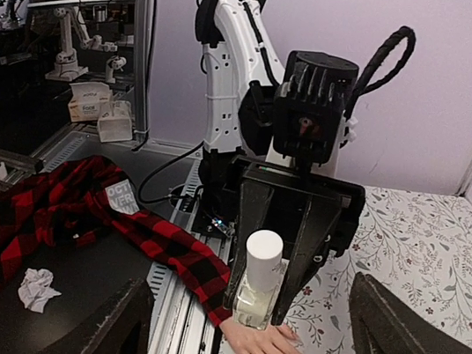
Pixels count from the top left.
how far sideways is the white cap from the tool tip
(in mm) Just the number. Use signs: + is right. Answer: 7
